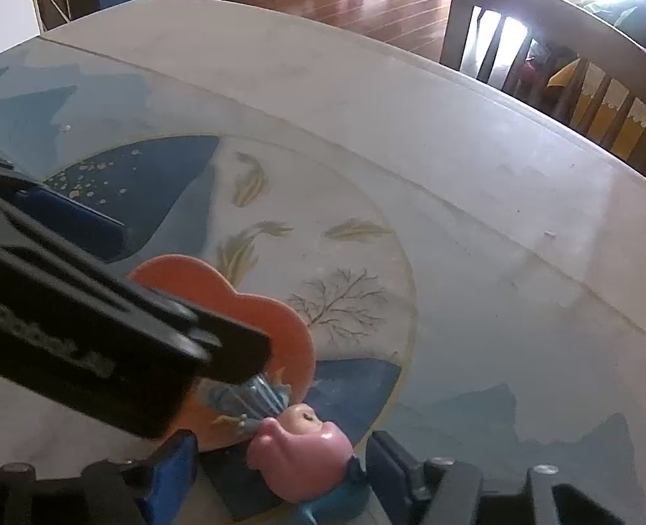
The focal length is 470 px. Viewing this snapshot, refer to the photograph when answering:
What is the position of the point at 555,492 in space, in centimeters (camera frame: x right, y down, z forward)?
(4.6, 4.2, 7.7)

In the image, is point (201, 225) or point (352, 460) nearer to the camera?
point (352, 460)

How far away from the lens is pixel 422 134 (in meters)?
0.327

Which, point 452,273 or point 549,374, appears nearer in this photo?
point 549,374

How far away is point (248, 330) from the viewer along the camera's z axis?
13.9 cm

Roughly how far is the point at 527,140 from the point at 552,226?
3.90 inches

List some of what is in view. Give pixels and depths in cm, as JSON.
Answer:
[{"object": "table", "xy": [520, 181], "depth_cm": 30.5}, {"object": "small pink figurine", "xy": [299, 456], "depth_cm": 14.1}]

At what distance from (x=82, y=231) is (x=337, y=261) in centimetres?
12.2

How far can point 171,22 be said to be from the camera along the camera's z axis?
0.452m

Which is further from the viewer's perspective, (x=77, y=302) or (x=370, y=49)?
(x=370, y=49)

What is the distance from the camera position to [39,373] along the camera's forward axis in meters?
0.078

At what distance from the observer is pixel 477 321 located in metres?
0.223

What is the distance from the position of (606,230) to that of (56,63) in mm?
490

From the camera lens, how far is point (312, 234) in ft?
0.821

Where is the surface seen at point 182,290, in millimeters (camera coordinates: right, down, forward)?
(-50, 9, 165)

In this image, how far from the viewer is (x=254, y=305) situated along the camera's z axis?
0.563ft

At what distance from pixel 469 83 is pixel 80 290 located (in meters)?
0.395

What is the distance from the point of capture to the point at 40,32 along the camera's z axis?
5.453 feet
